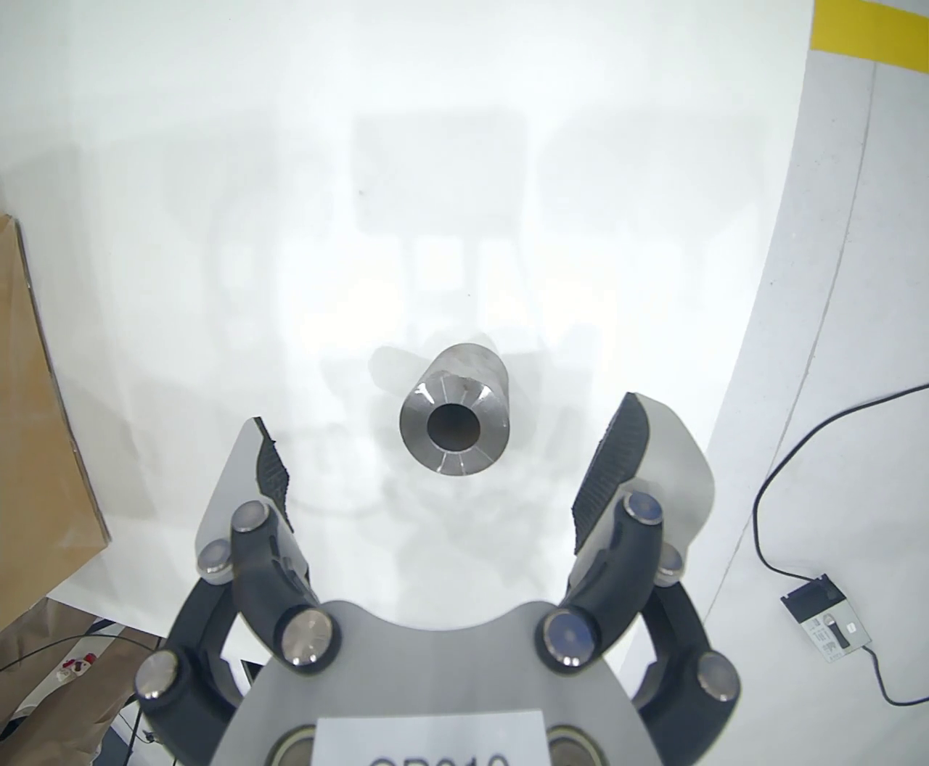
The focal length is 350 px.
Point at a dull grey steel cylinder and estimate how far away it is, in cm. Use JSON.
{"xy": [456, 410], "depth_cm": 12.7}
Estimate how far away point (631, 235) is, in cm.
13.7
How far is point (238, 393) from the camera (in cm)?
19.0
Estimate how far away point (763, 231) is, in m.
0.129
